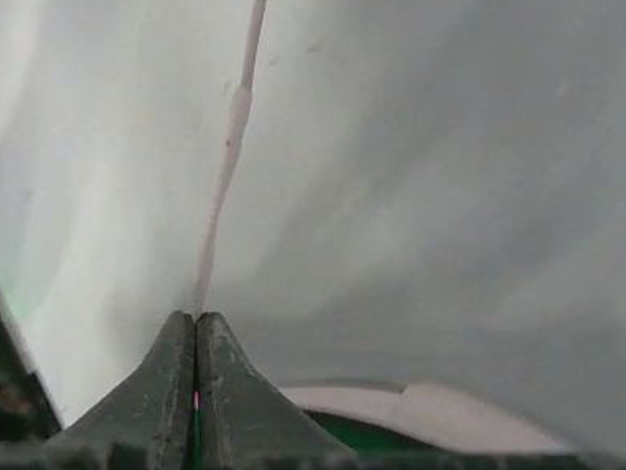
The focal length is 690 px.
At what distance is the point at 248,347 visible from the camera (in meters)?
0.292

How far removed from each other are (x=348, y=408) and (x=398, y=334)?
0.099 feet

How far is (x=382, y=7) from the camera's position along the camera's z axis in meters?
0.218

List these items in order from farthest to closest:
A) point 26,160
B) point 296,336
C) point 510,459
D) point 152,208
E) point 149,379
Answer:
point 26,160 → point 152,208 → point 296,336 → point 149,379 → point 510,459

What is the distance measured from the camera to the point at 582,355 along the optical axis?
196mm

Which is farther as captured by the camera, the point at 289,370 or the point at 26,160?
the point at 26,160

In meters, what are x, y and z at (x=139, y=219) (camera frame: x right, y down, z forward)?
(-0.086, -0.008, 0.332)

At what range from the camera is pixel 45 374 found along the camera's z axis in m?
0.444

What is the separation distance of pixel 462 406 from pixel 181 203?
0.503 ft

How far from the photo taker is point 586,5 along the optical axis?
18.0cm

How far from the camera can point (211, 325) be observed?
0.130m

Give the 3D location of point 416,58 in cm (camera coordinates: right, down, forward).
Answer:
(3.0, -5.3, 21.3)

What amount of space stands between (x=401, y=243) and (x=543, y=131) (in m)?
0.057

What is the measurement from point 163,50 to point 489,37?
152mm

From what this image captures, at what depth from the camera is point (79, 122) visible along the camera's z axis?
1.165 feet

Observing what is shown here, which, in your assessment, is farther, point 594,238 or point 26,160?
point 26,160

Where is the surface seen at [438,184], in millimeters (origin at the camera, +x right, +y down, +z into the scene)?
(36, -15, 216)

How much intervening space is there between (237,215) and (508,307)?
117 millimetres

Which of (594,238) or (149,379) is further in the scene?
(594,238)

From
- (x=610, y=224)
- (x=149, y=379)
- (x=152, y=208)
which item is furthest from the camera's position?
(x=152, y=208)

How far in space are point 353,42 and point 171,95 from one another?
10.2 cm

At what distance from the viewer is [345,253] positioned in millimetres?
245

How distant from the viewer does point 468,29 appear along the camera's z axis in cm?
20.1
